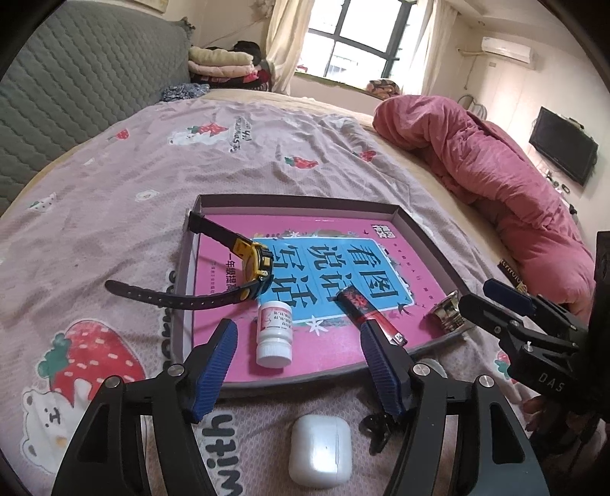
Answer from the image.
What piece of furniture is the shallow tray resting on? The bed
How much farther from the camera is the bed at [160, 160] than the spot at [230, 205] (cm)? 7.2 cm.
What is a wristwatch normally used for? It is worn on the wrist to tell the time.
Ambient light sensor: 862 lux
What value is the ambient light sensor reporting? 862 lux
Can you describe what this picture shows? A bedroom seen past black gripper fingers, with a pink-bottomed tray holding a watch, a white bottle and other small items on a bed with a strawberry-patterned sheet.
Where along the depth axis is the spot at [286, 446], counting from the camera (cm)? 12.7 cm.
